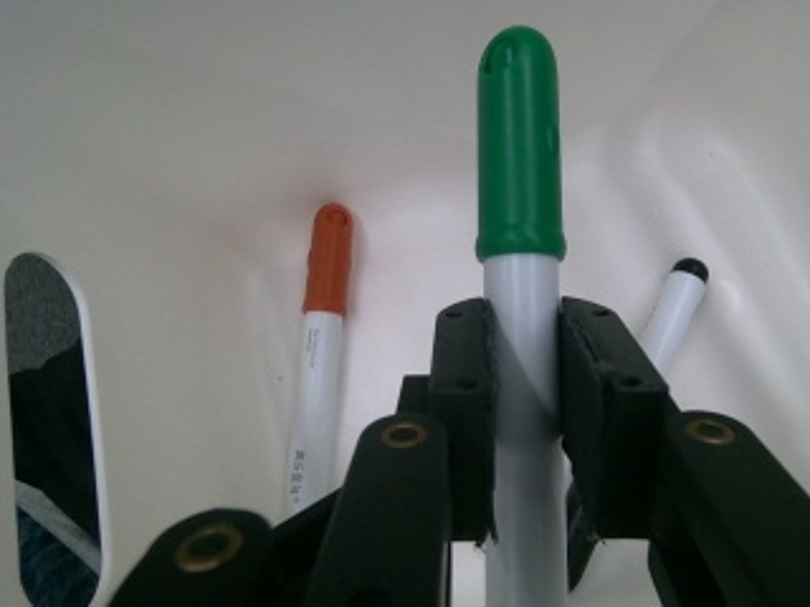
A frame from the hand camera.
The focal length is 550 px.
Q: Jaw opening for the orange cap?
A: approximately 16 millimeters
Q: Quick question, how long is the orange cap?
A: approximately 42 millimeters
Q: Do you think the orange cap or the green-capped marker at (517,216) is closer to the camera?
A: the green-capped marker
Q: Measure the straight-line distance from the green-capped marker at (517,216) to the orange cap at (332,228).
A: approximately 138 millimeters
